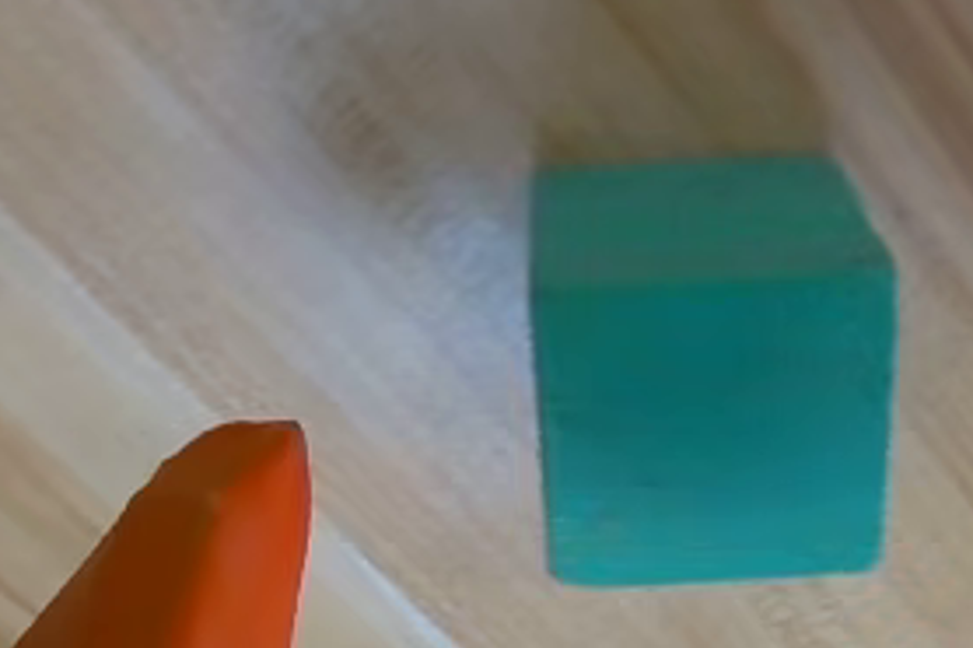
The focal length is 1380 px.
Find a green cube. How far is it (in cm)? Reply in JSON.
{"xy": [715, 373], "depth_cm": 15.2}
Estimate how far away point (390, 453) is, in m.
0.202
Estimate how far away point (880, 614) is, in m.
0.219
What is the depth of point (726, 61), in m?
0.178
